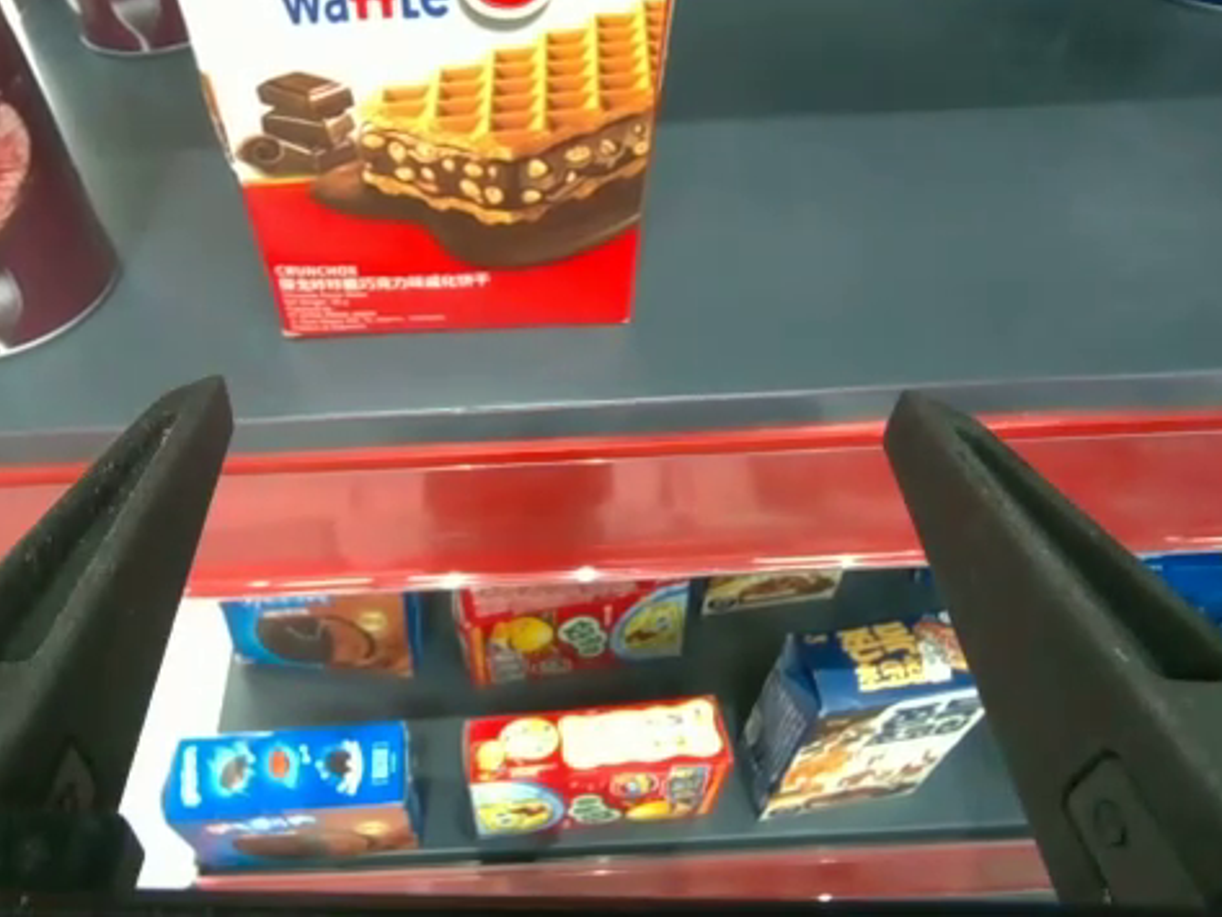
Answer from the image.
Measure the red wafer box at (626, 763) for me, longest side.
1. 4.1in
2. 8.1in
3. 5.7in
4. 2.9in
3
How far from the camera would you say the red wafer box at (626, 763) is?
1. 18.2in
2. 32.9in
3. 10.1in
1
